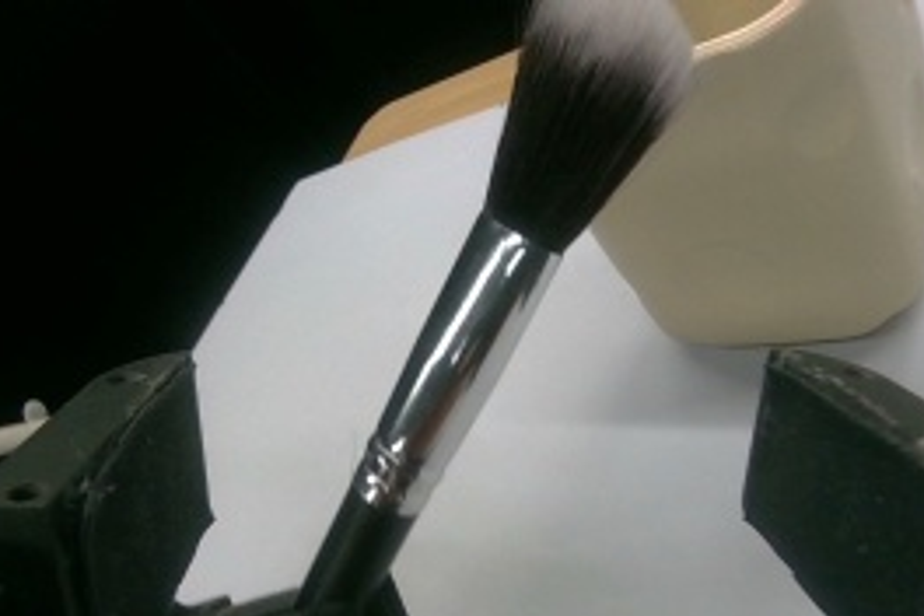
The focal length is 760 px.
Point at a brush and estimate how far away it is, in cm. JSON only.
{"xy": [600, 85], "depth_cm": 9.1}
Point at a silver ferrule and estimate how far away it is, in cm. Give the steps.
Location: (502, 271)
Edge pixels: (384, 509), (520, 236)
Span in the image = sqrt((520 - 384)**2 + (509 - 236)**2) = 305 px
True span ~ 4.5 cm
Distance from the camera = focal length * true span / span in the image = 760 * 4.5 / 305 = 11.2 cm
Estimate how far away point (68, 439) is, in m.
0.08
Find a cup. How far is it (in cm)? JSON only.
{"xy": [764, 225], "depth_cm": 19.5}
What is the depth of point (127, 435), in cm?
8.2
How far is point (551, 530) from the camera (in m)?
0.26
